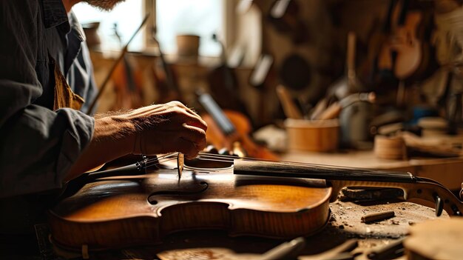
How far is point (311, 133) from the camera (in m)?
2.52
